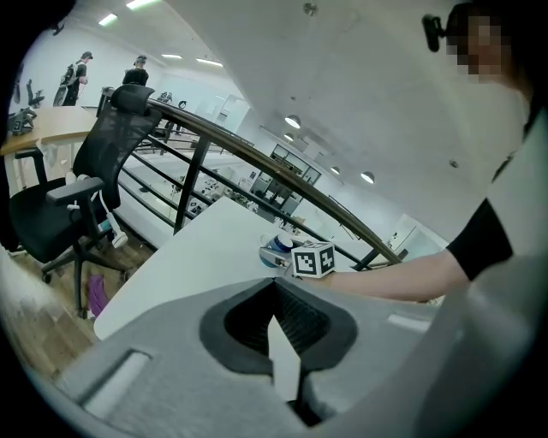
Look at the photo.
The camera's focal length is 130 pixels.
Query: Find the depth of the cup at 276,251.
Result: It's 14.4in away.
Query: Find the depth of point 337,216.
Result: It's 28.4in away.
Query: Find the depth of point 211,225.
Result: It's 15.3in away.
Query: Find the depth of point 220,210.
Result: It's 18.7in away.
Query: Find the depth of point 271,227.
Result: It's 23.9in away.
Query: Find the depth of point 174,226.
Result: It's 33.9in away.
